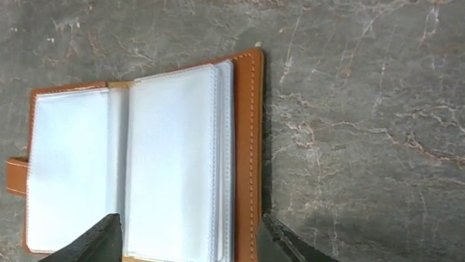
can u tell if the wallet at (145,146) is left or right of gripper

Left

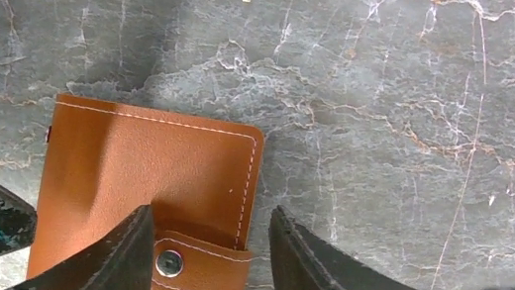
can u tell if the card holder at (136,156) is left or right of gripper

Left

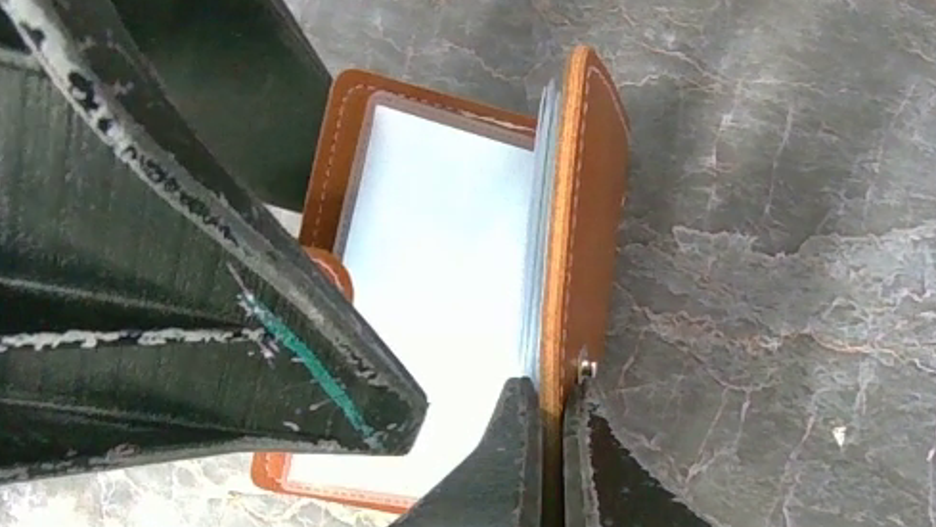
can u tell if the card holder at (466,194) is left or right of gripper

Left

